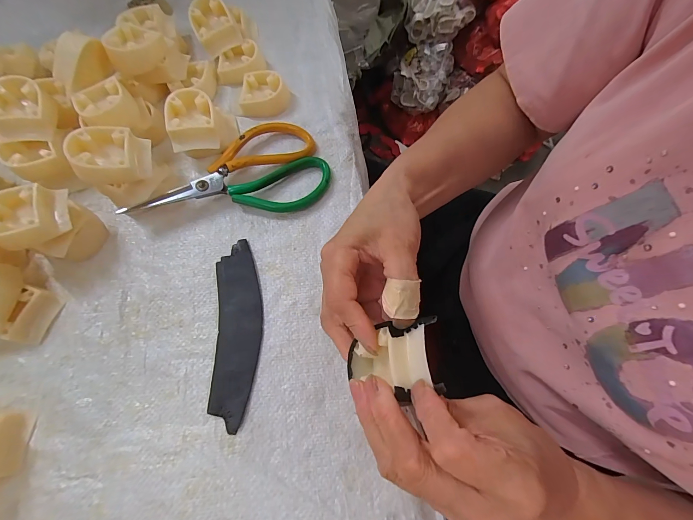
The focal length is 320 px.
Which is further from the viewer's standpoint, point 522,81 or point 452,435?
point 522,81

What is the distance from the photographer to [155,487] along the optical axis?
0.236 m

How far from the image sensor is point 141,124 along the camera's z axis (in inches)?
12.79

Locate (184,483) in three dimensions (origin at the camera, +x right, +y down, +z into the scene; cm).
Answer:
(-12.0, 16.5, 23.7)

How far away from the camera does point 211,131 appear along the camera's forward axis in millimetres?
316

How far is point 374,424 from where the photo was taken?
17.6 centimetres

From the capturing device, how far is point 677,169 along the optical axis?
164 millimetres

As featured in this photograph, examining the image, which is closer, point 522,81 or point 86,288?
point 522,81

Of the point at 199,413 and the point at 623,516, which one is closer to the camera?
the point at 623,516

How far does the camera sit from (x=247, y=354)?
27.2cm

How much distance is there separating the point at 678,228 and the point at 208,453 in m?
0.336

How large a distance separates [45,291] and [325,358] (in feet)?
0.851

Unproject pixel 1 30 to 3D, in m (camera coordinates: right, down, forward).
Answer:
(-0.448, -0.298, 0.415)

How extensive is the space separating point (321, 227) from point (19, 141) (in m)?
0.298

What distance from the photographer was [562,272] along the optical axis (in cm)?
21.8

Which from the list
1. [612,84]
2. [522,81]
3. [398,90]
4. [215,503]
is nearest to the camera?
[612,84]

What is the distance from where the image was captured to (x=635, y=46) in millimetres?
187

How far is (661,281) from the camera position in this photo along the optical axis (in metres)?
0.176

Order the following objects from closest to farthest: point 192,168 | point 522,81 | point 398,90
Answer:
1. point 522,81
2. point 192,168
3. point 398,90

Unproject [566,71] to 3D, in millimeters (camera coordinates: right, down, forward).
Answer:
(153, -131, 222)

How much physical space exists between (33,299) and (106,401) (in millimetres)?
114

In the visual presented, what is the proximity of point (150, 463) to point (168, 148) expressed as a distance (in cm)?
29.6

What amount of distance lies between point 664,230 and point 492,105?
16.8cm
